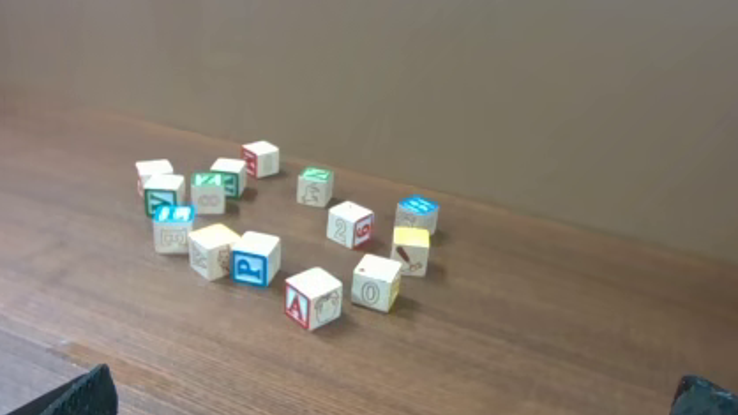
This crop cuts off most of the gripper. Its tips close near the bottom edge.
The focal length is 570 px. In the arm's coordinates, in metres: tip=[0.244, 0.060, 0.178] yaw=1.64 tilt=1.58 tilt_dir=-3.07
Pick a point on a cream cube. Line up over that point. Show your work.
Cream cube: pixel (376, 276)
Spot straight below the gripper: below the image
Gap right in the image: about 0.006 m
Gap up in the image: about 0.287 m
Image right, in the arm's axes = (cos(yaw), sin(yaw)) = (cos(1.64), sin(1.64)) = (-0.069, 0.998)
Image up, in the arm's axes = (-sin(yaw), cos(yaw)) = (-0.998, -0.069)
Move = gap right * image right + gap up * image up = 0.006 * (-0.069, 0.998) + 0.287 * (-0.998, -0.069) = (-0.287, -0.014) m
Goal = tip + move = (0.244, 0.060) + (-0.287, -0.014) = (-0.043, 0.046) m
Length of the move = sqrt((-0.287)^2 + (-0.014)^2) = 0.287 m
Already lined up (within 0.02 m)? 0.287 >= 0.02, so no
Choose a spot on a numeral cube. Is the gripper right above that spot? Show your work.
Numeral cube: pixel (315, 290)
Spot straight below the gripper: below the image
Gap right in the image: about -0.036 m
Gap up in the image: about 0.262 m
Image right, in the arm's axes = (cos(yaw), sin(yaw)) = (cos(1.64), sin(1.64)) = (-0.069, 0.998)
Image up, in the arm's axes = (-sin(yaw), cos(yaw)) = (-0.998, -0.069)
Move = gap right * image right + gap up * image up = -0.036 * (-0.069, 0.998) + 0.262 * (-0.998, -0.069) = (-0.259, -0.054) m
Goal = tip + move = (0.244, 0.060) + (-0.259, -0.054) = (-0.015, 0.006) m
Length of the move = sqrt((-0.259)^2 + (-0.054)^2) = 0.265 m
Lined up (within 0.02 m)? 0.265 >= 0.02, so no
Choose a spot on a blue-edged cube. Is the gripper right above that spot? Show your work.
Blue-edged cube: pixel (173, 219)
Spot straight below the gripper: below the image
Gap right in the image: about -0.162 m
Gap up in the image: about 0.342 m
Image right, in the arm's axes = (cos(yaw), sin(yaw)) = (cos(1.64), sin(1.64)) = (-0.069, 0.998)
Image up, in the arm's axes = (-sin(yaw), cos(yaw)) = (-0.998, -0.069)
Move = gap right * image right + gap up * image up = -0.162 * (-0.069, 0.998) + 0.342 * (-0.998, -0.069) = (-0.330, -0.185) m
Goal = tip + move = (0.244, 0.060) + (-0.330, -0.185) = (-0.086, -0.125) m
Length of the move = sqrt((-0.330)^2 + (-0.185)^2) = 0.378 m
Lined up (within 0.02 m)? 0.378 >= 0.02, so no
